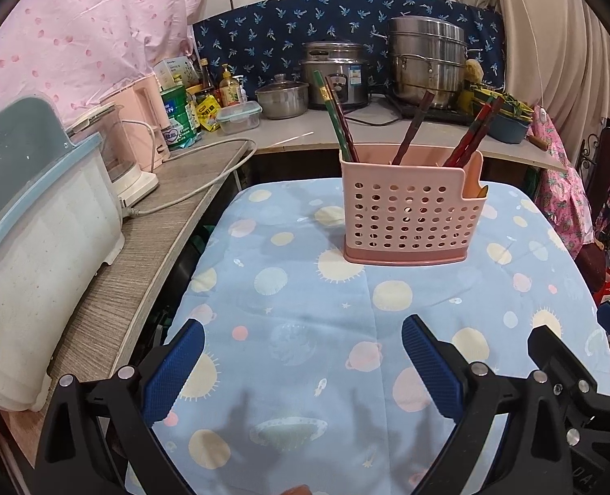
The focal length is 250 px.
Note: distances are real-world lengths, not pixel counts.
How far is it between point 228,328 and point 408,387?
217 mm

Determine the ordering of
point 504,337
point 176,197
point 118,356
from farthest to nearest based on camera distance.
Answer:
point 176,197 > point 504,337 > point 118,356

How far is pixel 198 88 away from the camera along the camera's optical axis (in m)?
0.807

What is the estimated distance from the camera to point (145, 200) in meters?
0.424

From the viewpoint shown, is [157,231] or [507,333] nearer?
[507,333]

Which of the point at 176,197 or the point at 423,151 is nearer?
the point at 423,151

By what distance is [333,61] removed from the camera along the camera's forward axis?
0.656 m

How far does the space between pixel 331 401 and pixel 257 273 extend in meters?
0.199

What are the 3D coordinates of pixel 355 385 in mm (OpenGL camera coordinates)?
(51, -139, -220)

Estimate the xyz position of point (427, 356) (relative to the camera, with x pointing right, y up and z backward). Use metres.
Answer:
(0.049, -0.043, -0.084)

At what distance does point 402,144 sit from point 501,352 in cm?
26.1

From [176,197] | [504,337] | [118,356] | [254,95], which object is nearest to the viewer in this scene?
[118,356]

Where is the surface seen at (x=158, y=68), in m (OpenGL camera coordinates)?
(-0.584, 0.720, -0.679)

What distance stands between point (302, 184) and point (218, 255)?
0.231 m

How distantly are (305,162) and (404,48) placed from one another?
0.512 metres

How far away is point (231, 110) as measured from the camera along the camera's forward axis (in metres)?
0.719

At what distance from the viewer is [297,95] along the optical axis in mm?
726

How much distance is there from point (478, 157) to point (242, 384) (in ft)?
1.297

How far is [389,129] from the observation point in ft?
2.020

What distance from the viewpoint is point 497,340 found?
0.710 ft

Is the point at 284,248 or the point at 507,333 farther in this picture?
the point at 284,248

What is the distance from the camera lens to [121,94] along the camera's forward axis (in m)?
0.383

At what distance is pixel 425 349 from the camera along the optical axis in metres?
0.086
